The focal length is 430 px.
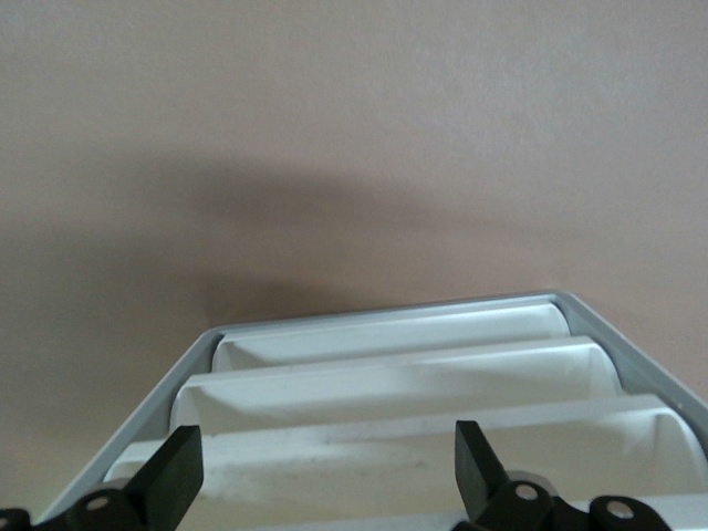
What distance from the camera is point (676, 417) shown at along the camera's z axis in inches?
6.86

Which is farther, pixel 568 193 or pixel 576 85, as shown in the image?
pixel 568 193

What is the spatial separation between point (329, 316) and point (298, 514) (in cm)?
15.4

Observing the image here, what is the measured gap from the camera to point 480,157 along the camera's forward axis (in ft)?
0.971

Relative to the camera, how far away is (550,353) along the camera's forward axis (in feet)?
0.801

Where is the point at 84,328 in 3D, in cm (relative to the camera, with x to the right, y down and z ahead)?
(-22.4, 4.7, 34.9)

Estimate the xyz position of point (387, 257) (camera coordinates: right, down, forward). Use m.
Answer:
(0.023, -0.010, 0.322)

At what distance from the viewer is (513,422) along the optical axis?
7.21 inches

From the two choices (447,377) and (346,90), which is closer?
(447,377)

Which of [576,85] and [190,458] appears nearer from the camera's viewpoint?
[190,458]

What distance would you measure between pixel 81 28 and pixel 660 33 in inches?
14.59

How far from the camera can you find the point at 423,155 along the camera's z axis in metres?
0.297

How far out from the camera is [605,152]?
0.292 meters

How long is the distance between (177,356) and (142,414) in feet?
0.386

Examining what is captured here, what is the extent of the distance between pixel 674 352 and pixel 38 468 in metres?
0.569

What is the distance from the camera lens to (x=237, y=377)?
0.875ft

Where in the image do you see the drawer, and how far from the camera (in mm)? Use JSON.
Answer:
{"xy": [420, 466], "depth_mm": 189}

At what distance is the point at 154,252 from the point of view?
0.326 metres
